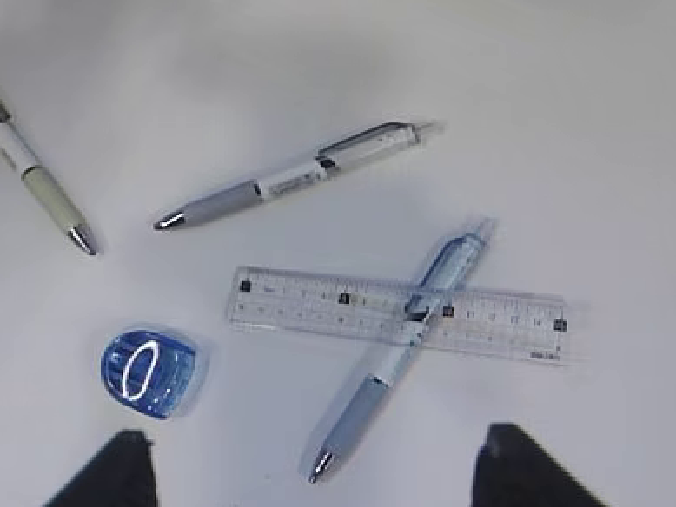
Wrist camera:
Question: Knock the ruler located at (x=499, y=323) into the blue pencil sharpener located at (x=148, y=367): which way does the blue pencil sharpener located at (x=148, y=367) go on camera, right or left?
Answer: left

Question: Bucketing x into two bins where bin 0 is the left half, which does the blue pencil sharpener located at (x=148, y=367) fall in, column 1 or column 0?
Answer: column 0

